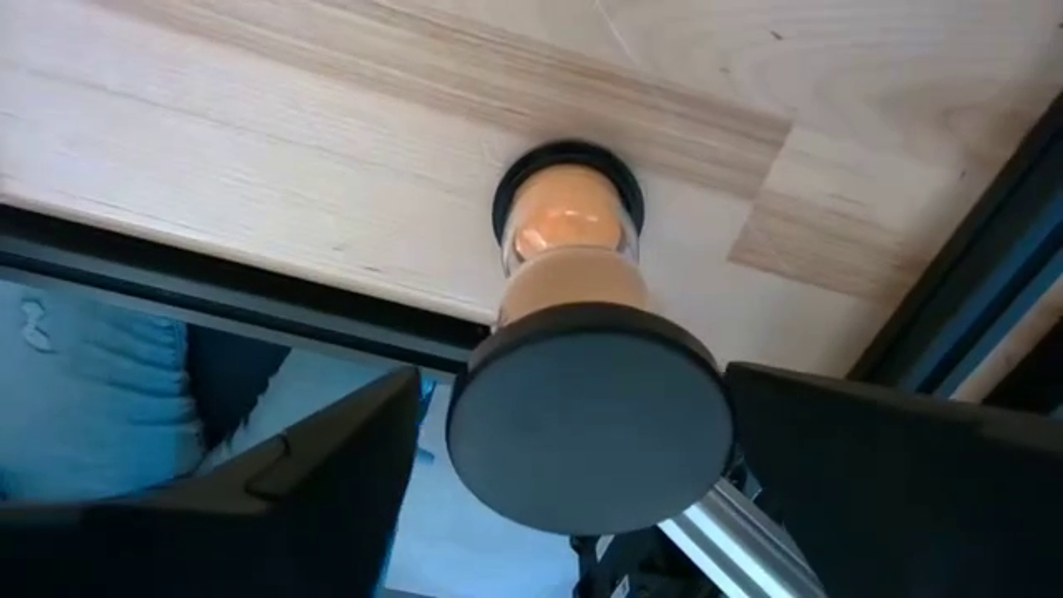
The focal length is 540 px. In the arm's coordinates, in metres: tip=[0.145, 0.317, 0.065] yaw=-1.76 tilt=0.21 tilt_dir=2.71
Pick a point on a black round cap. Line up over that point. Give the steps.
Black round cap: pixel (588, 417)
Spot straight below the gripper: (583, 390)
Gap right in the image ≈ -0.001 m
Gap up in the image ≈ 0.015 m (as if seen from straight overhead; perspective puts the point's pixel below the landing spot)
Image right, in the arm's axes = (cos(yaw), sin(yaw)) = (cos(-1.76), sin(-1.76)) = (-0.188, -0.982)
Image up, in the arm's axes = (-sin(yaw), cos(yaw)) = (0.982, -0.188)
Move = gap right · image right + gap up · image up = -0.001 · (-0.188, -0.982) + 0.015 · (0.982, -0.188) = (0.015, -0.002) m
Target = tip + move = (0.145, 0.317) + (0.015, -0.002) = (0.160, 0.315) m
Length of the move = √(0.015² + (-0.002)²) = 0.015 m
Already lined up (within 0.02 m)? 0.015 < 0.02, so yes
